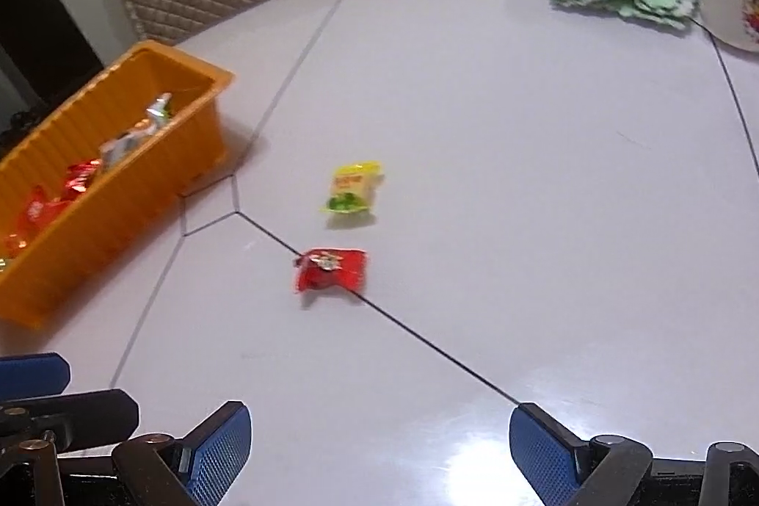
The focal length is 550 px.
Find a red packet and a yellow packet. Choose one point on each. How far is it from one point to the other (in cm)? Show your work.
Red packet: pixel (331, 269), depth ≈ 29.5 cm
Yellow packet: pixel (354, 188), depth ≈ 33.2 cm
Gap across the image ≈ 5.1 cm
Depth gap = 33.2 − 29.5 = 3.7 cm
Distance = √(gap across the image² + depth gap²) = √(5.1² + 3.7²) = 6.3 cm
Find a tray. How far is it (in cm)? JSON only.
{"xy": [37, 272], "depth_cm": 34.3}
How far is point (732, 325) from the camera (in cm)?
22.3
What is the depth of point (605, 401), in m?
0.225
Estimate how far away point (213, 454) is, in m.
0.105
